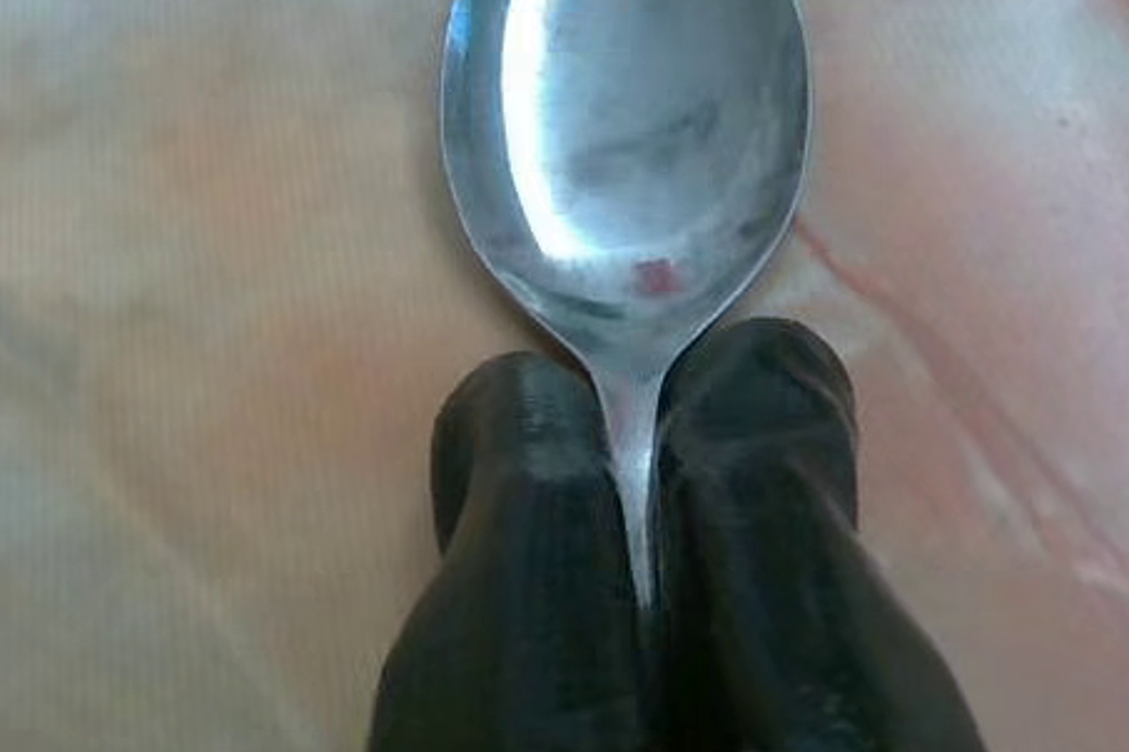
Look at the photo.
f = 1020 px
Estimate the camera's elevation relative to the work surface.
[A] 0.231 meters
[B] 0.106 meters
B
